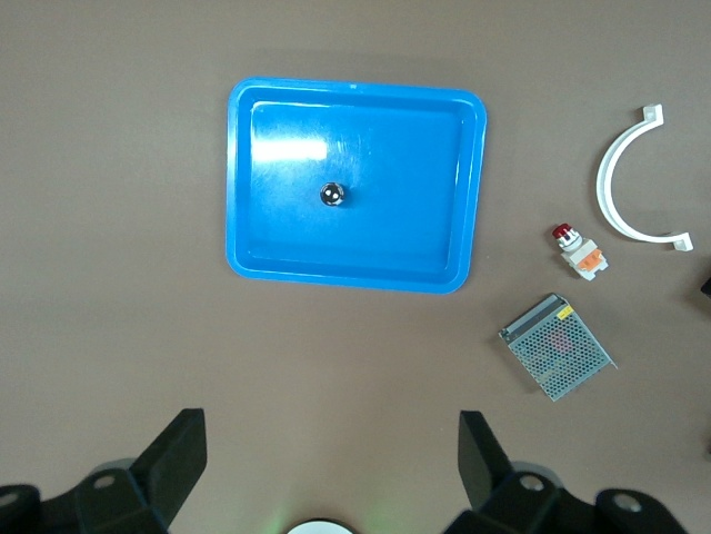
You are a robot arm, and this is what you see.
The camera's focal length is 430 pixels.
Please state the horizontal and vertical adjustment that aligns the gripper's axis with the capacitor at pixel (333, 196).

2.3 cm left / 12.4 cm up.

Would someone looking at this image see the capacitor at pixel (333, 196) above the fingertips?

Yes.

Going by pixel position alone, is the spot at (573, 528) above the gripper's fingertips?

No.

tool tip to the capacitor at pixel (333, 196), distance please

41.7 cm.

